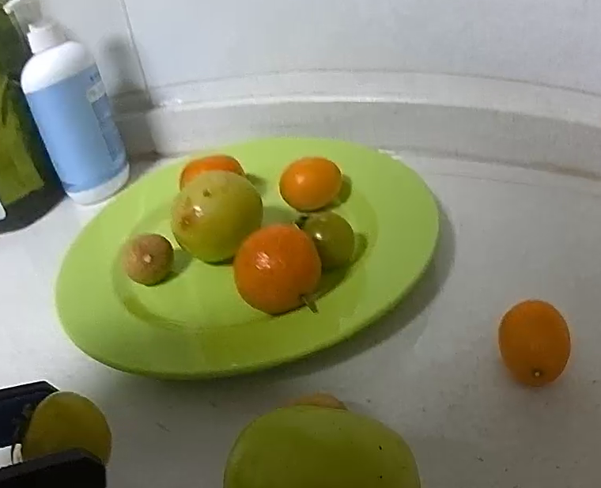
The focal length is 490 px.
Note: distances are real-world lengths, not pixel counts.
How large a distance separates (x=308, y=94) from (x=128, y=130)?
0.552 feet

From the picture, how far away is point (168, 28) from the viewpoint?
367 mm

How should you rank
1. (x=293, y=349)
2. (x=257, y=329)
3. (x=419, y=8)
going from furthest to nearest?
(x=419, y=8) > (x=257, y=329) > (x=293, y=349)

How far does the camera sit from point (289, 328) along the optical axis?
8.14 inches

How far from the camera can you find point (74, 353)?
0.782ft

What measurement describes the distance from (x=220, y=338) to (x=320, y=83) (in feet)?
0.756

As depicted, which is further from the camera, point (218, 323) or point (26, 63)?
point (26, 63)

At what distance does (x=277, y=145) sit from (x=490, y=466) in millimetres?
263

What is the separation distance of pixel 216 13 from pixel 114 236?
0.623ft

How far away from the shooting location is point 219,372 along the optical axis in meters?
0.188

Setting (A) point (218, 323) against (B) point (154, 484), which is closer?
(B) point (154, 484)

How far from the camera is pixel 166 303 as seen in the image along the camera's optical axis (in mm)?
250

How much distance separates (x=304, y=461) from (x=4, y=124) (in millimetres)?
371

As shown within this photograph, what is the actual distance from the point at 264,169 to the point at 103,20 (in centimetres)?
21.1

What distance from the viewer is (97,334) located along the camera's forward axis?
222mm

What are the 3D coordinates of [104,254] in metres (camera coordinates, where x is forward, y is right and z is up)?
(0.286, -0.120, -0.001)

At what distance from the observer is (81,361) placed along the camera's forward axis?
0.233 m

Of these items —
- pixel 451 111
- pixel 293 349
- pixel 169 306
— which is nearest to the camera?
pixel 293 349

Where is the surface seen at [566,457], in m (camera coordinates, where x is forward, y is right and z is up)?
(0.153, 0.103, -0.076)

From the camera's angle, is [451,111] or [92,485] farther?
[451,111]

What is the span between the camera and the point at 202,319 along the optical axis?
0.771 ft

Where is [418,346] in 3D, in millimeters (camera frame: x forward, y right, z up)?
(208, 52, -44)

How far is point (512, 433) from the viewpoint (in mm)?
166
